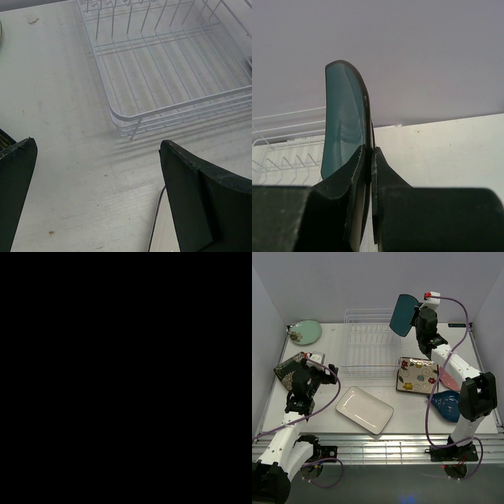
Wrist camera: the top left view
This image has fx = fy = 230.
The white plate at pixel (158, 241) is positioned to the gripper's right.
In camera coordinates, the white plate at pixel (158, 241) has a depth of 275 millimetres.
